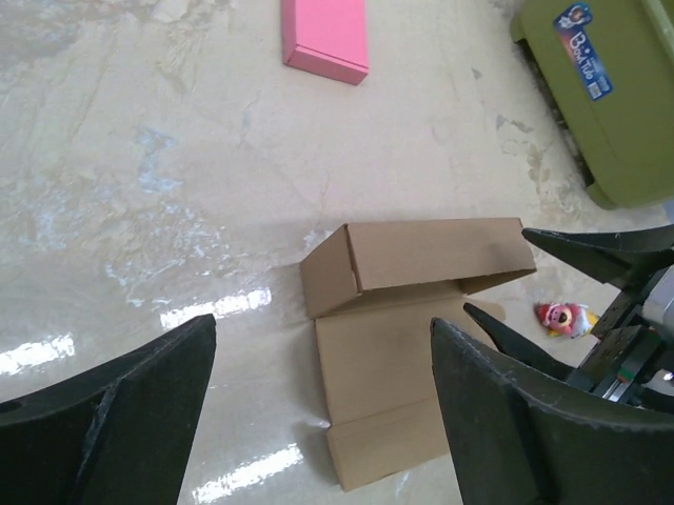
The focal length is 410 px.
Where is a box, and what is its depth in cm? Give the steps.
Pixel: (323, 32)
Edges: (283, 42), (365, 42)
Span in the image = 365 - 283 = 82 px
True span ~ 8.6 cm
Distance from the camera = focal length * true span / span in the image = 410 * 8.6 / 82 = 43.0 cm
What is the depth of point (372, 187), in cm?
41.7
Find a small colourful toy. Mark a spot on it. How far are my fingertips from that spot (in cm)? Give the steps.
Where the fingertips would meet: at (320, 323), depth ~ 14.8 cm
Small colourful toy: at (570, 320), depth ~ 45.9 cm
Forward = object depth - fingertip depth = 45.9 - 14.8 = 31.1 cm
Right of the fingertips ~ 26.3 cm
Down from the fingertips ~ 4.8 cm
Distance = sqrt(forward**2 + right**2 + down**2) = sqrt(31.1**2 + 26.3**2 + 4.8**2) = 41.0 cm
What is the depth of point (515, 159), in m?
0.532
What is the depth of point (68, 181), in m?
0.298
